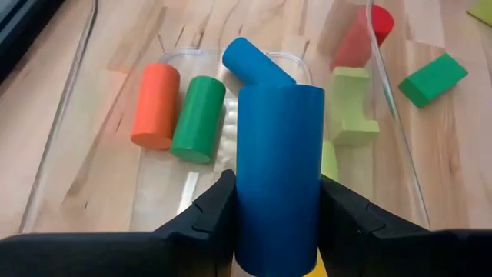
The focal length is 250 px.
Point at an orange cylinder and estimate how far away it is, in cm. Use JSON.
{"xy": [154, 105], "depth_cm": 18.0}
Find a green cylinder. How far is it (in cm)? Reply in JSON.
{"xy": [198, 118], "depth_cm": 17.9}
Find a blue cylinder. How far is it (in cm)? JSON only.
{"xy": [278, 177], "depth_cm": 7.6}
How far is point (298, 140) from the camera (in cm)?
7.6
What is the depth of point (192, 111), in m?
0.180
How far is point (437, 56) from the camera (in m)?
0.263
